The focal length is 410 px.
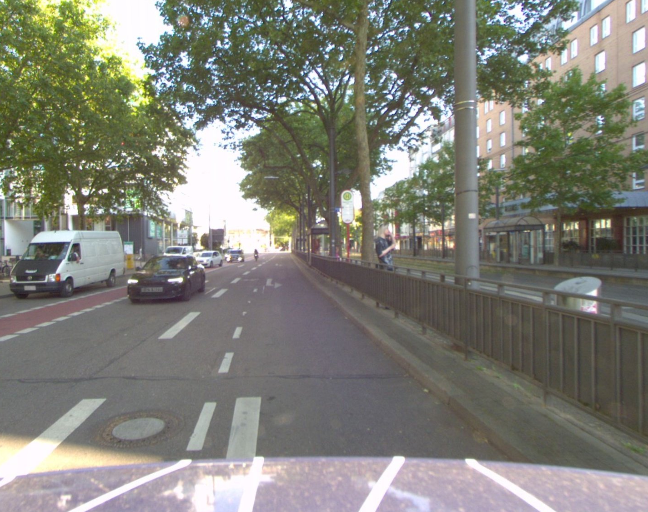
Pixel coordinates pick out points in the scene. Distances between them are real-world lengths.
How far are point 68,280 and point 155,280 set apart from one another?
5.01 metres

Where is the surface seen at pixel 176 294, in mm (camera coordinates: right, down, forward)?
(-4375, 1119, 11507)

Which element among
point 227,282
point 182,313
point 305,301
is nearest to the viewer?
point 182,313

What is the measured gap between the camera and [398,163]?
1778 inches

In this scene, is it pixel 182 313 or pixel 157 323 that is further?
pixel 182 313

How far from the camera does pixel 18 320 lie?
9.38m

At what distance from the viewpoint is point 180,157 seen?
33.1 meters

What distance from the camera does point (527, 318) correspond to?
4.03 metres

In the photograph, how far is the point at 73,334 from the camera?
25.7 feet

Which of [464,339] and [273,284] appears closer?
[464,339]

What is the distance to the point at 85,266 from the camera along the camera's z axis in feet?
48.3

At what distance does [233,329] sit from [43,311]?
22.0 ft

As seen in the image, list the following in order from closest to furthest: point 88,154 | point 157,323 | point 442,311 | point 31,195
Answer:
point 442,311
point 157,323
point 88,154
point 31,195

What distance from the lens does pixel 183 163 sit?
118ft

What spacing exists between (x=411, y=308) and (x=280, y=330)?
2.65 metres

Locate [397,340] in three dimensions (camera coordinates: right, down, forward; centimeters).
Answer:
(109, 134, 689)

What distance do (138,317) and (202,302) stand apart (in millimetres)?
2745

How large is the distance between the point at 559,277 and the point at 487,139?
145ft

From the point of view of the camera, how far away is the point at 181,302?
1183 centimetres

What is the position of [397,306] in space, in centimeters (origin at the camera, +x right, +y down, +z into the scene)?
(124, 91, 785)

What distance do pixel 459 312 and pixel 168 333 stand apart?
5.46 meters

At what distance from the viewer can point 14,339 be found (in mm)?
7328

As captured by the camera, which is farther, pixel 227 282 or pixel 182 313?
pixel 227 282
